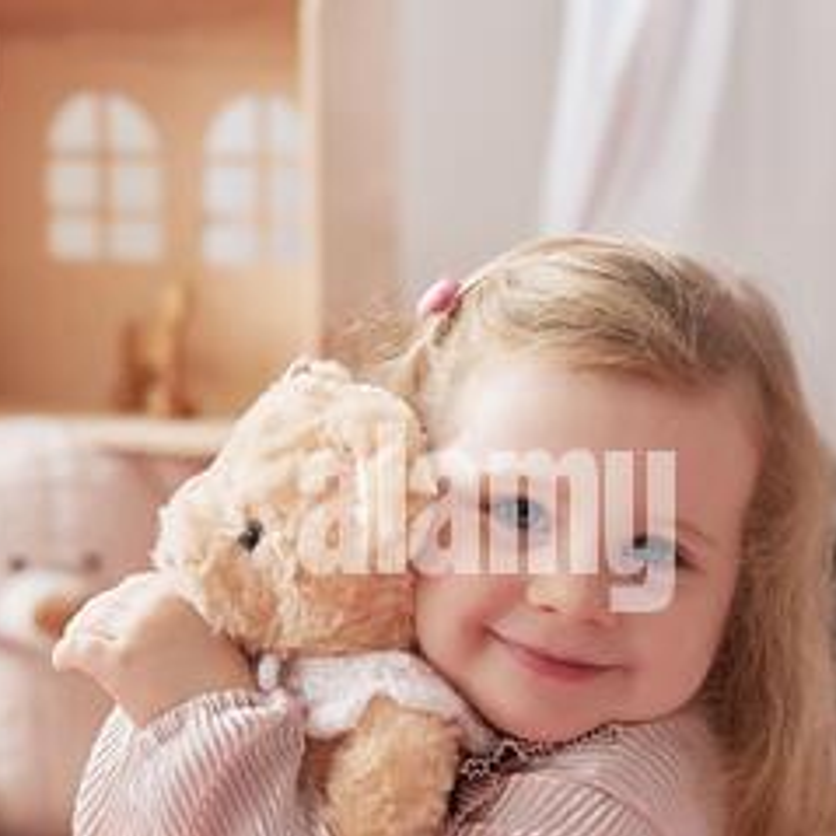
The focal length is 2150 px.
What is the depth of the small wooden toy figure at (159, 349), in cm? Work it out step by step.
Edges: (169, 281), (172, 418)
Physical size ≈ 6.8 cm
Size in pixels = √((172 - 169)² + (418 - 281)²) = 137 px
Depth = focal length · physical size / size in pixels = 2150 · 6.8 / 137 = 106.7 cm
